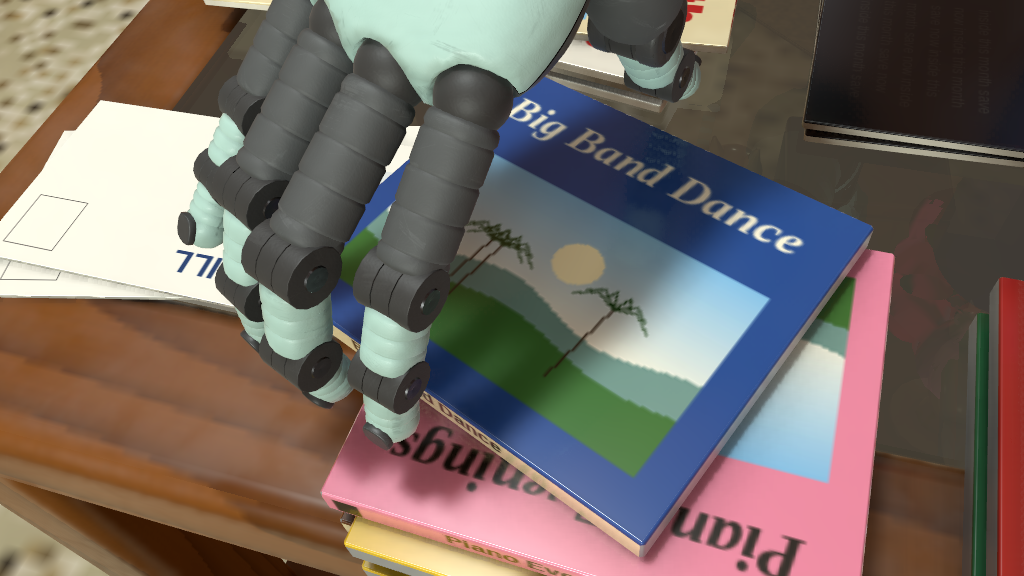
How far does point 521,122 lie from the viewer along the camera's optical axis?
29.9 centimetres

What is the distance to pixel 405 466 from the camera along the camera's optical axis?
236 millimetres

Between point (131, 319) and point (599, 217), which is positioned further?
point (131, 319)

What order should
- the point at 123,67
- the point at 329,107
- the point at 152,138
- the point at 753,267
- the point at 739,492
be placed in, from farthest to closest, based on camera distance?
the point at 123,67
the point at 152,138
the point at 753,267
the point at 739,492
the point at 329,107

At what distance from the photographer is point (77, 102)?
43.1cm

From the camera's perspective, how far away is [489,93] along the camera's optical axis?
17.3 cm

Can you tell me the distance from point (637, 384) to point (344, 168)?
102 millimetres

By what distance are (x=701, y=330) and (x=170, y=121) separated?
29.1 cm

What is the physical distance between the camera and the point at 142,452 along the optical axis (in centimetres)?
30.6

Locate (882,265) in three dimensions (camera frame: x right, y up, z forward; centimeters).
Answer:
(11.5, 0.7, 26.1)

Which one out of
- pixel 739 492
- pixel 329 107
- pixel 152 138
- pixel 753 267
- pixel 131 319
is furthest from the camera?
pixel 152 138

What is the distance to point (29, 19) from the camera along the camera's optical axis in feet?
4.50

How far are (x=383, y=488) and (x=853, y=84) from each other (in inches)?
10.69

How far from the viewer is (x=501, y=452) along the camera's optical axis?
0.23 meters

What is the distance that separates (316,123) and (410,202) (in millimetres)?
36

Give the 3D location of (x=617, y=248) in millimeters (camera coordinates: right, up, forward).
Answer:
(33, 12, 261)

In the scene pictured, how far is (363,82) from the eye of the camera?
0.595 ft

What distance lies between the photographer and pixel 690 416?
0.739 feet

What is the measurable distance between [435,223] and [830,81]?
26.0 cm

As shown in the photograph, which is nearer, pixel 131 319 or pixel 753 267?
pixel 753 267

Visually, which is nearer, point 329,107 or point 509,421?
point 329,107

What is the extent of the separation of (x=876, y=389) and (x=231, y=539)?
240mm

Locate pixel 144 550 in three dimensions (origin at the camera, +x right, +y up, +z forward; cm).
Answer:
(-20.6, -14.7, 47.2)
